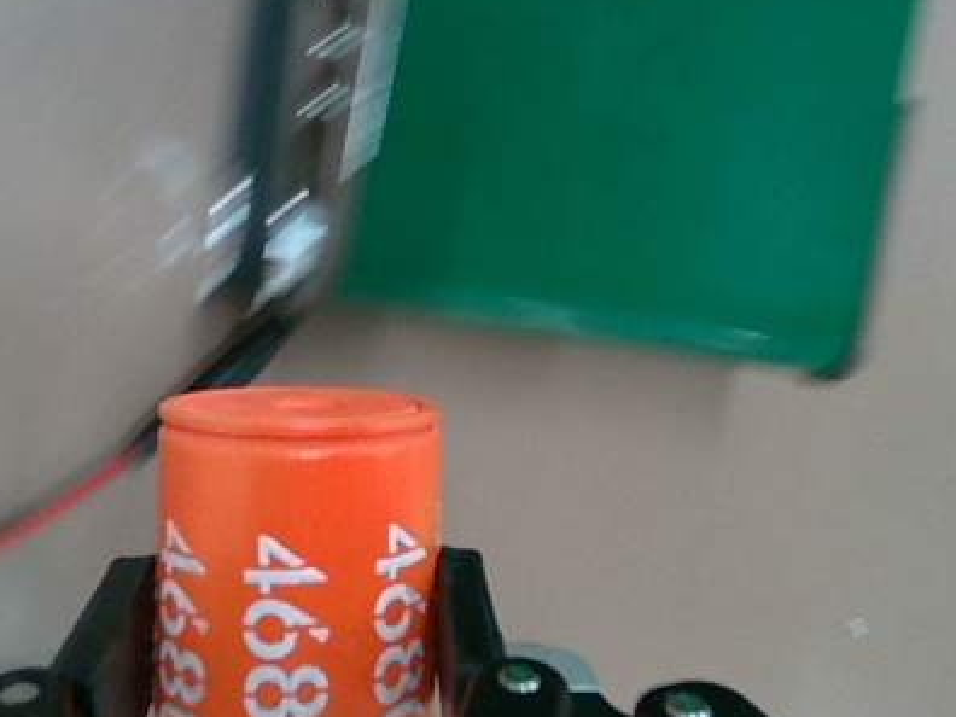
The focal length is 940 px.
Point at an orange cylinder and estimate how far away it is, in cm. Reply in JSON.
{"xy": [295, 491], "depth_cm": 13.0}
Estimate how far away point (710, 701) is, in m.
0.11
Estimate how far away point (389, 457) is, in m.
0.13
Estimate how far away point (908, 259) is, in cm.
34.9
